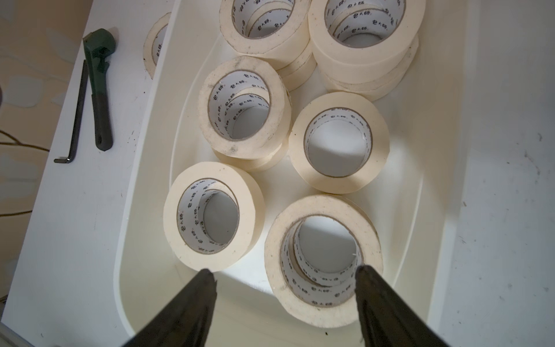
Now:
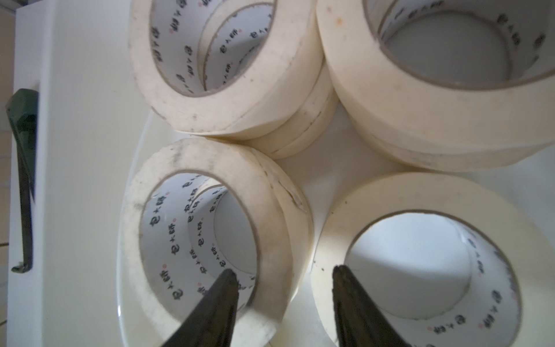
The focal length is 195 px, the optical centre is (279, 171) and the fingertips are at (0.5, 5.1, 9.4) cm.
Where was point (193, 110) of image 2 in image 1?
[249, 44]
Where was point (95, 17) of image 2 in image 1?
out of view
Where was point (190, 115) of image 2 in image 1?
[247, 46]
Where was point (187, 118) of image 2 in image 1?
[245, 47]
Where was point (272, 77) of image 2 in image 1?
[287, 35]
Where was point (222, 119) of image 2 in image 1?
[262, 49]
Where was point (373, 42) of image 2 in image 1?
[326, 28]
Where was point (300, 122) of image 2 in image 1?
[295, 65]
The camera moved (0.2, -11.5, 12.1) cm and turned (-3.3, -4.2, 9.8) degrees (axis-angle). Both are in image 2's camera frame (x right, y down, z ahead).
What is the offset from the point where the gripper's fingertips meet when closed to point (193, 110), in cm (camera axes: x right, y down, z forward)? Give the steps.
Same point in image 1: (249, 44)
Lens distortion: small, but non-square pixels can throw off triangulation
Depth by eye: about 10.2 cm
Right of the camera: about -4.5 cm
Down from the camera: about -3.0 cm
Offset = (right, down, depth) - fingertips = (-4.5, -3.0, 10.2) - (0.5, 5.1, 9.4) = (-5.0, -8.1, 0.8) cm
If I closed now, would that point be between the fingertips? no
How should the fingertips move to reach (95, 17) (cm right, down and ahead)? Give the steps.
Same point in image 1: out of view, so can't triangulate
Depth by eye: about 13.0 cm
Right of the camera: about -12.3 cm
Down from the camera: about -9.6 cm
Offset = (right, down, depth) - fingertips = (-12.3, -9.6, 13.0) - (0.5, 5.1, 9.4) = (-12.8, -14.7, 3.6) cm
If I closed now, would that point be between the fingertips? no
